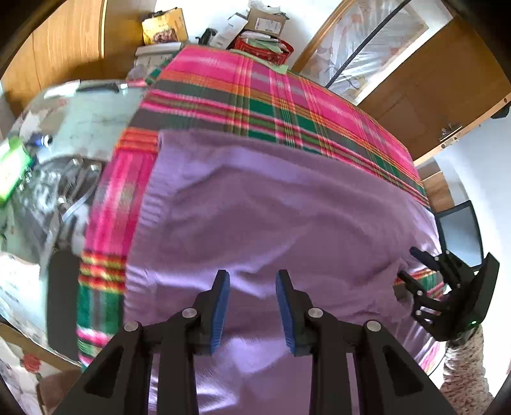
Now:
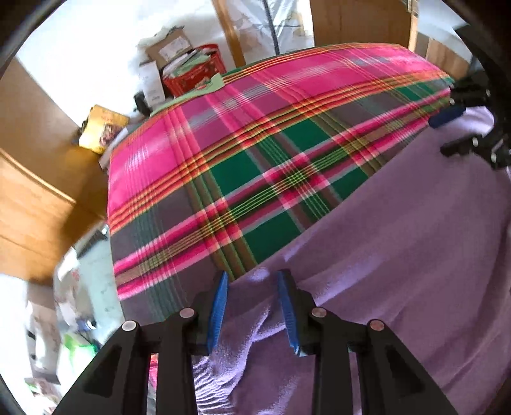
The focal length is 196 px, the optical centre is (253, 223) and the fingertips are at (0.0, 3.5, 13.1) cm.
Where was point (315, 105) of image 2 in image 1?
[321, 120]
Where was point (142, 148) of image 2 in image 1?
[216, 60]
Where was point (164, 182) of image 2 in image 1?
[219, 82]
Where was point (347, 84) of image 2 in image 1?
[346, 128]
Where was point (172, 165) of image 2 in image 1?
[230, 80]
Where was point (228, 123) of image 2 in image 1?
[272, 90]
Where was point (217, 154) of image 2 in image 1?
[257, 96]
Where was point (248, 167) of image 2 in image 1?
[269, 111]
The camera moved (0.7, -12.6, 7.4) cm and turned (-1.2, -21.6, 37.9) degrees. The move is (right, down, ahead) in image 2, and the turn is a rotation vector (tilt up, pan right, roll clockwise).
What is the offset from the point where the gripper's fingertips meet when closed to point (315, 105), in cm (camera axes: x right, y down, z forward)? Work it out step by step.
Same point in image 1: (321, 120)
Lens distortion: too large to triangulate
Depth by eye ≈ 17.9 cm
Right of the camera ≈ 6.8 cm
Down from the camera ≈ -13.1 cm
Offset = (right, down, depth) − fingertips = (6.8, -13.1, 17.9) − (0.0, 3.5, 13.1) = (6.8, -16.6, 4.8) cm
Between the fingers? no
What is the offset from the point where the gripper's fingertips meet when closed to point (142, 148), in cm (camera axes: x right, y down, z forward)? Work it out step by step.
Same point in image 1: (216, 60)
Lens distortion: too large to triangulate
Depth by eye ≈ 21.7 cm
Right of the camera ≈ -14.7 cm
Down from the camera ≈ -10.0 cm
Offset = (right, down, depth) − fingertips = (-14.7, -10.0, 21.7) − (0.0, 3.5, 13.1) = (-14.7, -13.5, 8.6) cm
Between the fingers? no
